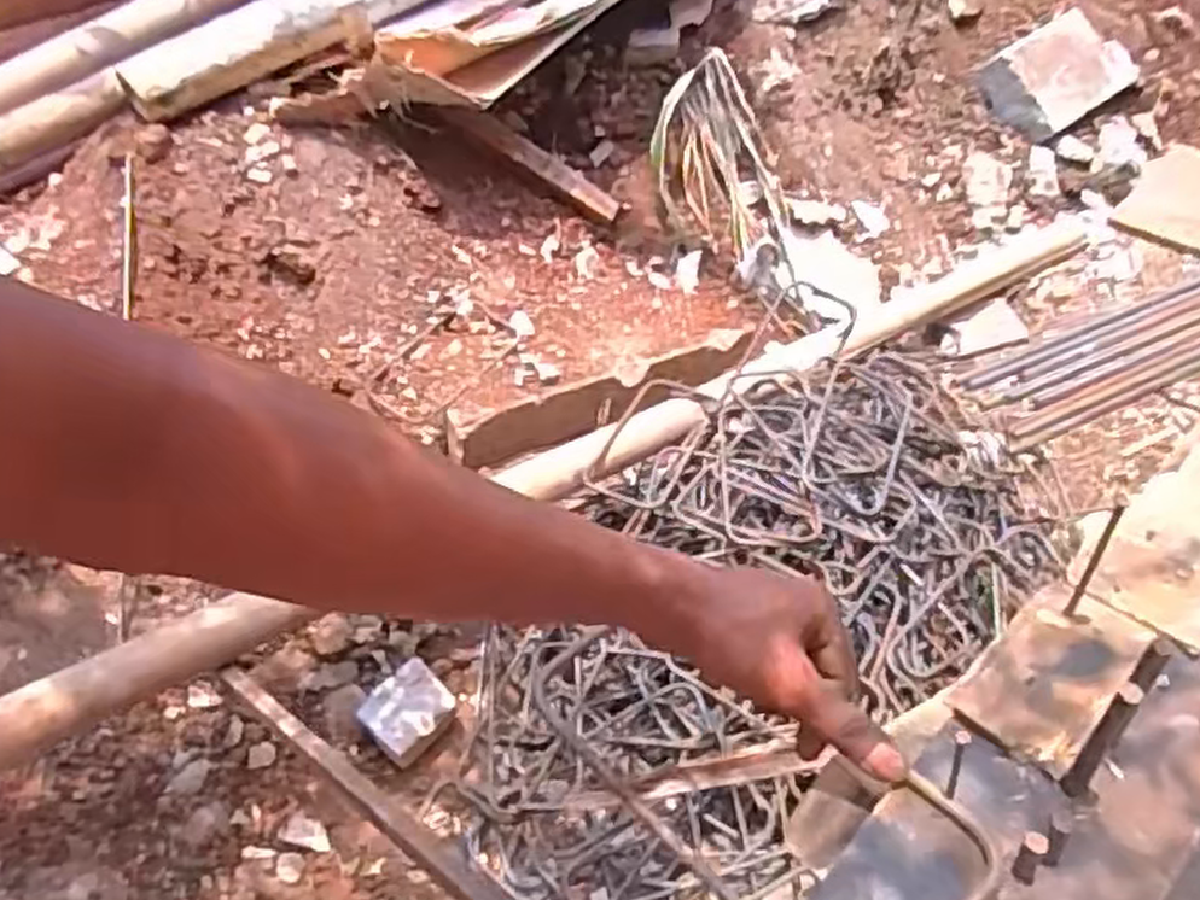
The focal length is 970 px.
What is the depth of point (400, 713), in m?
1.191
